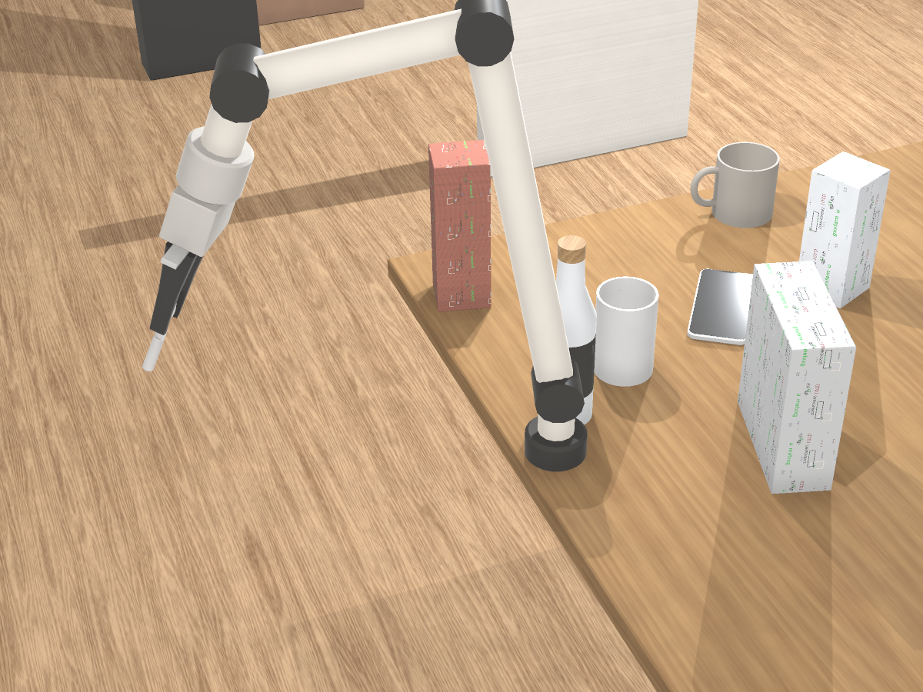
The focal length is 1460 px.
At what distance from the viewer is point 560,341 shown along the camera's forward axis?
1.517 meters

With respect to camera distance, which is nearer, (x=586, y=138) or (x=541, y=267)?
(x=541, y=267)

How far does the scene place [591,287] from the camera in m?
1.896

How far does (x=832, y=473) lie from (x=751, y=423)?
0.117 metres

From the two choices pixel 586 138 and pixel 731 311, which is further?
pixel 586 138

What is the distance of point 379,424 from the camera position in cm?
270.3

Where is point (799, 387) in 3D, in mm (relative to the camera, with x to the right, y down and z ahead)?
(344, 42, 1482)

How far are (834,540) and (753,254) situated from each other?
1.814 feet

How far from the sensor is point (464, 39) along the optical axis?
1302 mm

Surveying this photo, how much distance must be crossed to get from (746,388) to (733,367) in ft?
0.344

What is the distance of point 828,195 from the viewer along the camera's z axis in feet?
5.853

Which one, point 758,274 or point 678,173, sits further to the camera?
point 678,173

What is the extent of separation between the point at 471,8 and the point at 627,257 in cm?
71.1

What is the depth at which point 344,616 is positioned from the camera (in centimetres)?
231.1

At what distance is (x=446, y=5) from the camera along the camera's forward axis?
428.4 cm

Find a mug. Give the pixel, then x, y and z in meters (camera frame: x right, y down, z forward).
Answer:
(625,331), at (0.189, -0.017, 1.678)

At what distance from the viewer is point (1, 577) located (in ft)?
7.850

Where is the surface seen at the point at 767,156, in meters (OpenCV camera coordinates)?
(0.424, -0.263, 2.020)
